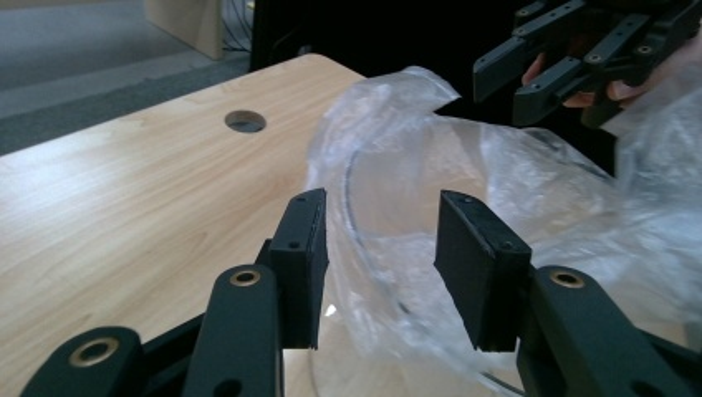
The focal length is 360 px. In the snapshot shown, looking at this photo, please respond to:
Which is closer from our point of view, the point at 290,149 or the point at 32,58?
the point at 290,149

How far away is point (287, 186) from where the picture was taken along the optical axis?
0.373 meters

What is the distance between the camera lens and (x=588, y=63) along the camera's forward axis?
19.3cm

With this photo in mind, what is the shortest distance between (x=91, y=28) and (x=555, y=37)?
2.243 metres

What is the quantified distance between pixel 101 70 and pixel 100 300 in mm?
1723

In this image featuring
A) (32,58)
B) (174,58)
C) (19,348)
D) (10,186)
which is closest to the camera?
(19,348)

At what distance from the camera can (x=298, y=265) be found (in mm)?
72

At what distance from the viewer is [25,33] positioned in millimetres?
1612

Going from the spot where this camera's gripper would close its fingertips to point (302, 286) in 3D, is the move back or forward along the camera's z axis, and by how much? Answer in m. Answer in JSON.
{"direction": "back", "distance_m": 0.040}

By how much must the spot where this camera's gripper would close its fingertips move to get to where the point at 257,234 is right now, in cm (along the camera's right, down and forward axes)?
(-9.2, 2.4, 20.5)

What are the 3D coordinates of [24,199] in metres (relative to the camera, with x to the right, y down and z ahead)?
(-0.266, 0.000, 0.290)

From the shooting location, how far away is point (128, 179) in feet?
1.083

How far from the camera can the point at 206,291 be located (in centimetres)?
27.0

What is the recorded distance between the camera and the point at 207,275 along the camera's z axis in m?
0.279

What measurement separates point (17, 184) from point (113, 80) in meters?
1.519

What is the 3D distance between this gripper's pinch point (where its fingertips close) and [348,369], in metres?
0.180

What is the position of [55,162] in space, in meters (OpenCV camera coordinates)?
(-0.268, -0.033, 0.323)

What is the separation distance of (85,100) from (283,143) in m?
1.403

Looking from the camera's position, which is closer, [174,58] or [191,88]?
[191,88]

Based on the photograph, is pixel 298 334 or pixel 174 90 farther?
pixel 174 90

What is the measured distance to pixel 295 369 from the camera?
0.245 metres

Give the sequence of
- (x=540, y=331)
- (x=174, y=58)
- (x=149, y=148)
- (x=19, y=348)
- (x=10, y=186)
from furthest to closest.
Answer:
(x=174, y=58)
(x=149, y=148)
(x=10, y=186)
(x=19, y=348)
(x=540, y=331)

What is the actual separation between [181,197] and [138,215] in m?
0.039

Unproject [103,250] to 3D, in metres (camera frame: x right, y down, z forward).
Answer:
(-0.190, 0.040, 0.274)

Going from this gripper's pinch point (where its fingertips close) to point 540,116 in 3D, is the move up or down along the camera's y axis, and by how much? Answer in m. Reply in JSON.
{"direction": "up", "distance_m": 0.053}

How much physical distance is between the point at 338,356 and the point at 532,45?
250 millimetres

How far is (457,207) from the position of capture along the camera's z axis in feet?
0.306
